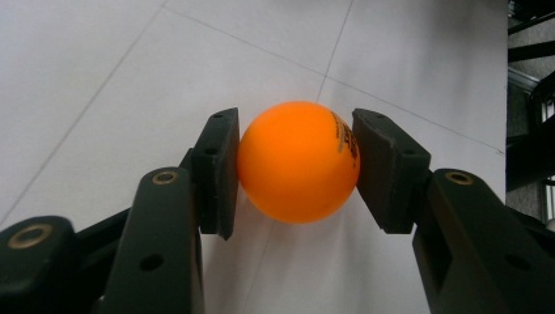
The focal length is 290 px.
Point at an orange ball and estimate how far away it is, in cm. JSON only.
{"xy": [297, 155], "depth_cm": 7.2}
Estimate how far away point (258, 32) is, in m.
0.154
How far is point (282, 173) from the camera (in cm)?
7.3
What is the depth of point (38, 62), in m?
0.124
